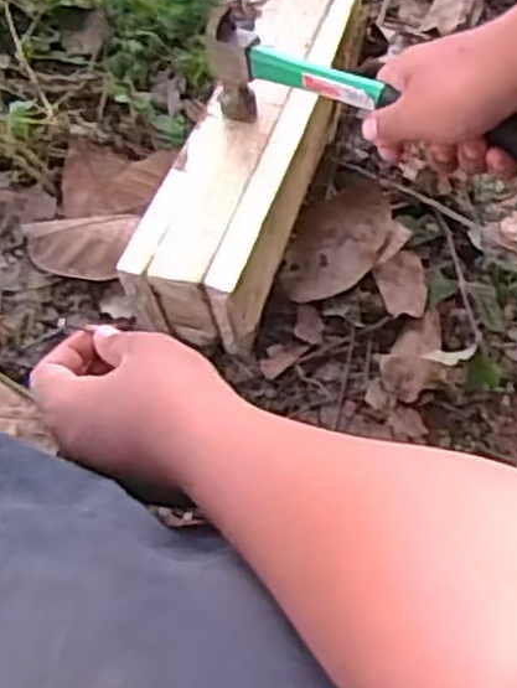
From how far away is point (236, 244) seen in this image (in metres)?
0.571

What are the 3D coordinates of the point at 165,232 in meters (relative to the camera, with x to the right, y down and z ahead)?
(-0.057, -0.069, 0.574)

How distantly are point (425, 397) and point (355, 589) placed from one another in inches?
14.50

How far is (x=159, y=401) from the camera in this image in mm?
430

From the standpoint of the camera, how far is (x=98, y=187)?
26.75 inches

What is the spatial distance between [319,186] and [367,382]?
6.03 inches

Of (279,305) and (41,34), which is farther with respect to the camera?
(41,34)

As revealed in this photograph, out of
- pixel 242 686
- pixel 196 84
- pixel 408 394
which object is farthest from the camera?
pixel 196 84

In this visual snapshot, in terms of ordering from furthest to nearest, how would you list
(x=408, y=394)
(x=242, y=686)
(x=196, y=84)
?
(x=196, y=84)
(x=408, y=394)
(x=242, y=686)

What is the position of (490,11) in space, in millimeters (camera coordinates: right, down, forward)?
(204, -293, 784)

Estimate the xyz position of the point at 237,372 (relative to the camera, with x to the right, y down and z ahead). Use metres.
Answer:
(-0.013, 0.018, 0.629)

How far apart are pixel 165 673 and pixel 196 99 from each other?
498 millimetres

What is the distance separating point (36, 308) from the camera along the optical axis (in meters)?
0.649

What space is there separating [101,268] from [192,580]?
345 mm

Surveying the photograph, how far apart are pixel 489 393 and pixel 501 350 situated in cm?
3.2

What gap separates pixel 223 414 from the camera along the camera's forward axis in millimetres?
406

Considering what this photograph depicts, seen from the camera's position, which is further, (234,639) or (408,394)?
(408,394)

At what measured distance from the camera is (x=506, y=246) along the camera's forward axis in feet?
2.158

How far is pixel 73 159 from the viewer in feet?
2.246

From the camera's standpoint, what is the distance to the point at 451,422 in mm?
615

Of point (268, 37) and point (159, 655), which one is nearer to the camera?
point (159, 655)

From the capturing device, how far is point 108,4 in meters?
0.740

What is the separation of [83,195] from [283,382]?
0.665 ft
